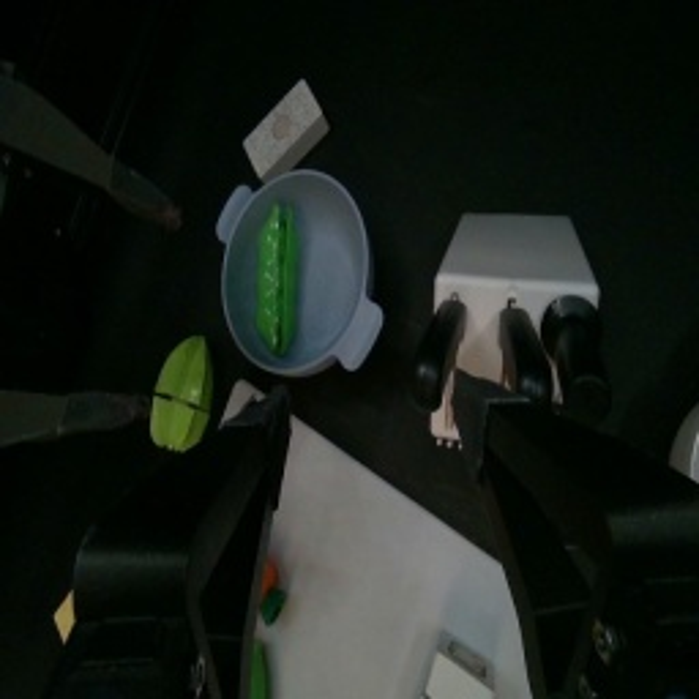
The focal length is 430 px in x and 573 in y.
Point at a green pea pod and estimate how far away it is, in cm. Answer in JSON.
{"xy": [277, 252], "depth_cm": 35.8}
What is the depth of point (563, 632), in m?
0.100
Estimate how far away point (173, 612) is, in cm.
7.0
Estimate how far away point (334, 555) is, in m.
0.333
